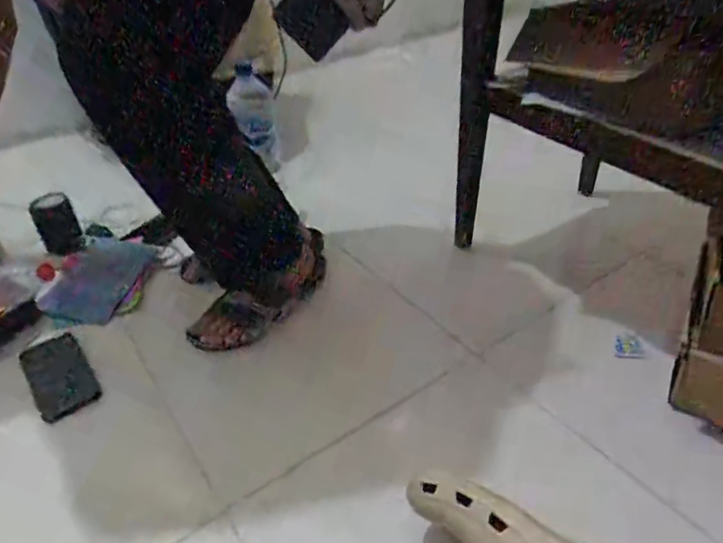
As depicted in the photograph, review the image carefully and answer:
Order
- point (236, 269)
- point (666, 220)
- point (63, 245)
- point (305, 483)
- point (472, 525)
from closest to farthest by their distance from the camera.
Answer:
point (472, 525) < point (305, 483) < point (236, 269) < point (666, 220) < point (63, 245)

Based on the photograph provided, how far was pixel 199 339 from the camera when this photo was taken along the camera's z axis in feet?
2.869

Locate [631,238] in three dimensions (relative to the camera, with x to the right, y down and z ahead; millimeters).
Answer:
(476, -60, 996)

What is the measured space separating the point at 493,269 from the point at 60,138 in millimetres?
868

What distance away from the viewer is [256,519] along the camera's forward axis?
2.089 ft

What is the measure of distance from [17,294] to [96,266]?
13.8 centimetres

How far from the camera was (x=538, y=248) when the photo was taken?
1044mm

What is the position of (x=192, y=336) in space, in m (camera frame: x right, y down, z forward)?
(-0.264, 0.100, 0.872)

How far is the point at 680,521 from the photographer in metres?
0.610

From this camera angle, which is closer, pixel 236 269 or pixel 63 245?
pixel 236 269

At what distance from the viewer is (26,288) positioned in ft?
3.260

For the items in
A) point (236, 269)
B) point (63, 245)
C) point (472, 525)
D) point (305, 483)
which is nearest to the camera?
point (472, 525)

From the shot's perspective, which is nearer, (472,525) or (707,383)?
(472,525)

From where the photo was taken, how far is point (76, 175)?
110.6cm

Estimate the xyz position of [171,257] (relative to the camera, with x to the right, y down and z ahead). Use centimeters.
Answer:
(-35.9, -2.8, 105.2)

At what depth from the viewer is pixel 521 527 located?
0.512 m

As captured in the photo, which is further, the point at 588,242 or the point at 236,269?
the point at 588,242

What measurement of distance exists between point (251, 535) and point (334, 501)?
0.326 feet

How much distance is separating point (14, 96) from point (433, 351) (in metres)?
0.876

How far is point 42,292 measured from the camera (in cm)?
99.1

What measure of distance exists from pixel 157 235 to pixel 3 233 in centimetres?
32.9

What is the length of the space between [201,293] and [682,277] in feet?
2.792

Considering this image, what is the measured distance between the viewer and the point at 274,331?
0.894m
